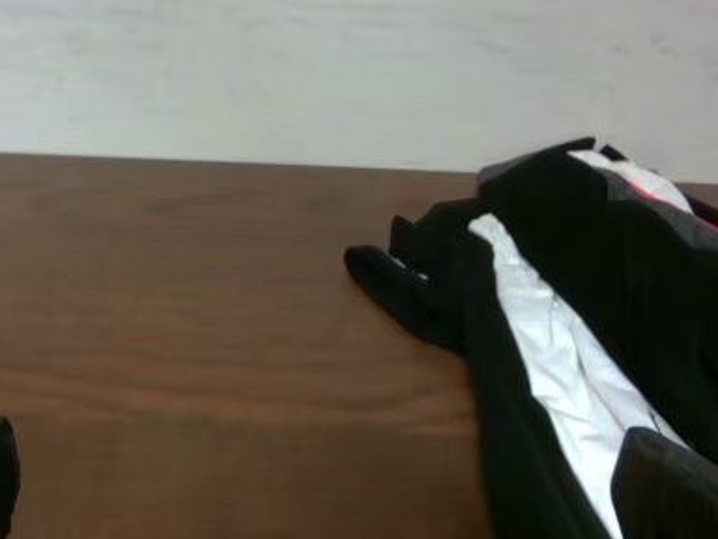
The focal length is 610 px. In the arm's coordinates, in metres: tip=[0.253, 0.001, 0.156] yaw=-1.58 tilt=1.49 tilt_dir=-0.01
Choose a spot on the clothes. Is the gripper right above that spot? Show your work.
Clothes: pixel (659, 328)
Where the gripper would land: below the picture
Error right in the picture ≈ 0.201 m
Error up in the picture ≈ 0.226 m
Picture right, in the arm's axes = (cos(yaw), sin(yaw)) = (cos(-1.58), sin(-1.58)) = (-0.009, -1.000)
Picture up, in the arm's axes = (-sin(yaw), cos(yaw)) = (1.000, -0.009)
Move = error right · picture right + error up · picture up = 0.201 · (-0.009, -1.000) + 0.226 · (1.000, -0.009) = (0.224, -0.203) m
Goal = tip + move = (0.253, 0.001) + (0.224, -0.203) = (0.477, -0.202) m
Distance to move = √(0.224² + (-0.203)²) = 0.302 m
Lined up (within 0.02 m)? 0.302 ≥ 0.02, so no
